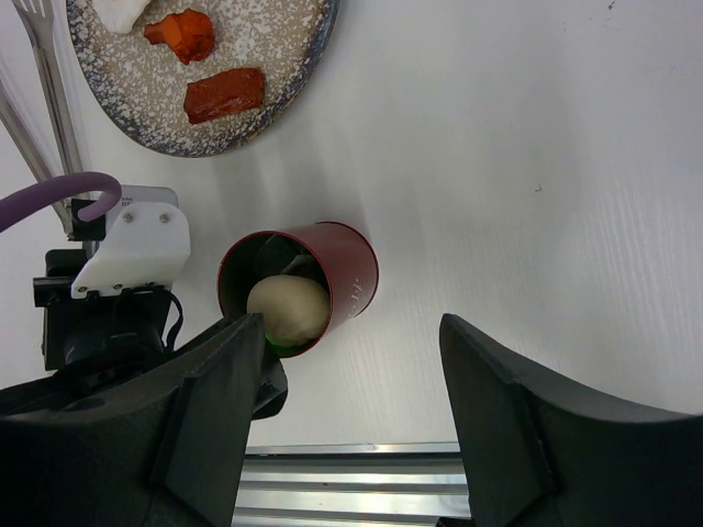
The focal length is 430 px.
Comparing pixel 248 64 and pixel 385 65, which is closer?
pixel 385 65

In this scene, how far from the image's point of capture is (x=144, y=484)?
0.067 m

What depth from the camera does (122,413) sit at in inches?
2.61

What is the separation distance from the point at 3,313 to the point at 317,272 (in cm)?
46.8

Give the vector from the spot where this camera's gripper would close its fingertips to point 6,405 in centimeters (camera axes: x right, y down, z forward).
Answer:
(-14.4, 3.8, 2.8)

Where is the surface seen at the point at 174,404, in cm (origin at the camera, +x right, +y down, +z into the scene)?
(-3.3, 2.5, 7.9)

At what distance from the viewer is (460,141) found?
316mm

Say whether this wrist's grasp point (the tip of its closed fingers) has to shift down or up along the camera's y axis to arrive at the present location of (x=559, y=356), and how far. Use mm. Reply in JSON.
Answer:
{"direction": "down", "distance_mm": 46}

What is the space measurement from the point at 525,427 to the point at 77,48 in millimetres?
491

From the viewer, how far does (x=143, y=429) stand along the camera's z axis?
0.067 meters

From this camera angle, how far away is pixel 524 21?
0.291 meters

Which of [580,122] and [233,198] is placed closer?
[580,122]

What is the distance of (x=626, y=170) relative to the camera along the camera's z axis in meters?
0.284

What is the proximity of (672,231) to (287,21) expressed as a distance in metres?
0.320

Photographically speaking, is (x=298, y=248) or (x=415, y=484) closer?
(x=298, y=248)

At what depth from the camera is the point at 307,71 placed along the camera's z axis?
1.076ft

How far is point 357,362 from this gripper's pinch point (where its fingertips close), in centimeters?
23.1

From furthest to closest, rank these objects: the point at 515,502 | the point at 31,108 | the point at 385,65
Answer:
the point at 31,108 → the point at 385,65 → the point at 515,502

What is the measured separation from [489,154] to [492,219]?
0.154ft

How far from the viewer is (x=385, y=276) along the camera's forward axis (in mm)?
352

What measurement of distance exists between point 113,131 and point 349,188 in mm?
256

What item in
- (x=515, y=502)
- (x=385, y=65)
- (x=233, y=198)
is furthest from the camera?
(x=233, y=198)

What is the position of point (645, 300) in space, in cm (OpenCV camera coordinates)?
(19.9, 2.2, 29.2)

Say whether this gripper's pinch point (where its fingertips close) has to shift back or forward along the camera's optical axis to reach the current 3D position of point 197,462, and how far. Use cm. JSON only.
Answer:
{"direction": "back", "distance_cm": 6.1}

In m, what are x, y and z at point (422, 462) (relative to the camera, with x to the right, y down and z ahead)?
(0.057, 0.168, 0.368)

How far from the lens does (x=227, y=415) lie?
0.108 metres

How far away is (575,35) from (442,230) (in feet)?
0.511
